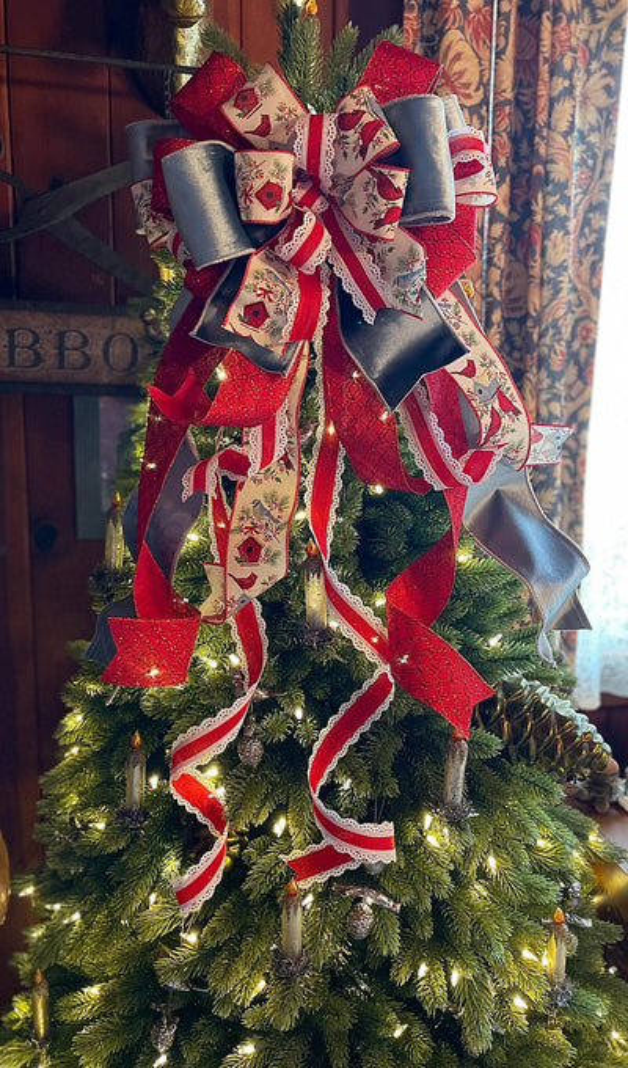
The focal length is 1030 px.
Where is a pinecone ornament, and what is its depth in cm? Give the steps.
Position in the image: (542, 729)
Edges: (489, 698), (605, 765)
Span in the image = sqrt((605 - 489)**2 + (765 - 698)**2) = 134 px
True span ~ 16.2 cm
Depth = focal length * true span / span in the image = 1030 * 16.2 / 134 = 124.5 cm
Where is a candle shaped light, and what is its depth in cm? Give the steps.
Position in the image: (314, 589)
Edges: (311, 539), (317, 632)
Span in the image = sqrt((317 - 311)**2 + (632 - 539)**2) = 93 px
True span ~ 10.0 cm
Depth = focal length * true span / span in the image = 1030 * 10.0 / 93 = 110.8 cm
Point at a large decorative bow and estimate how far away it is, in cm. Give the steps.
Position in the image: (374, 365)
Edges: (311, 880), (380, 44)
Span in the image = sqrt((380 - 311)**2 + (880 - 44)**2) = 839 px
True span ~ 82.6 cm
Depth = focal length * true span / span in the image = 1030 * 82.6 / 839 = 101.4 cm
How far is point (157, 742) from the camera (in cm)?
121.5
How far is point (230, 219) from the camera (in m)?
0.944
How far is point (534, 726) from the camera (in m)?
1.231
